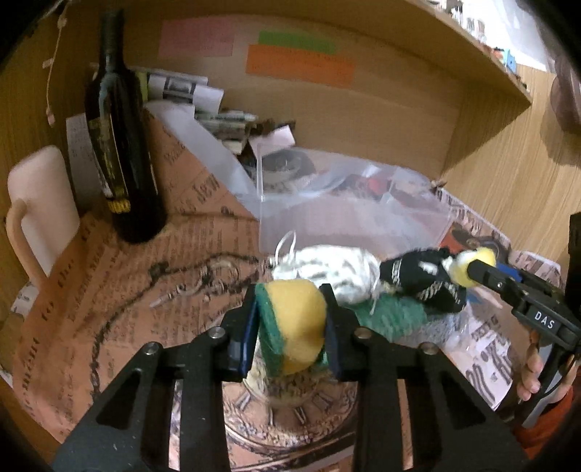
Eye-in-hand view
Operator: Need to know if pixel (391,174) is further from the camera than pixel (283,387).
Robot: yep
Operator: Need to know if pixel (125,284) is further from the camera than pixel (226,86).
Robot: nope
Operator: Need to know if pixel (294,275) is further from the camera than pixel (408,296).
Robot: yep
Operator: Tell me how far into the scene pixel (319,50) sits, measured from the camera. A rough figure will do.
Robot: 305 mm
